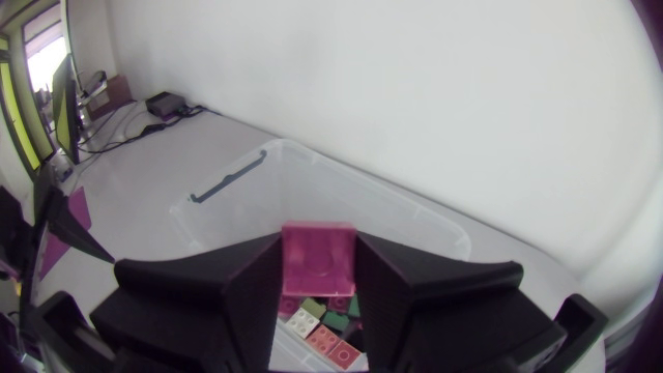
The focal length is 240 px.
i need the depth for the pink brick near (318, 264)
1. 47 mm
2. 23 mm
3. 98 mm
3. 98 mm
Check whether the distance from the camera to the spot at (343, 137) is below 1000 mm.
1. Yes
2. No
1. Yes
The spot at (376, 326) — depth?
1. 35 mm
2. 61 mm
2. 61 mm
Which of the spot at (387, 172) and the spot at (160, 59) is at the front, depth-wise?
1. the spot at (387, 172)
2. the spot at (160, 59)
1. the spot at (387, 172)
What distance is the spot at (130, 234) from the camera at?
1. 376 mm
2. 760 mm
1. 376 mm
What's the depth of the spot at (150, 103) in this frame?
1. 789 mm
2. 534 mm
1. 789 mm
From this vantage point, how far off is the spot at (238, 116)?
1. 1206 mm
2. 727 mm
2. 727 mm
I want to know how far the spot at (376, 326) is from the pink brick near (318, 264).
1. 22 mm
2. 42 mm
2. 42 mm
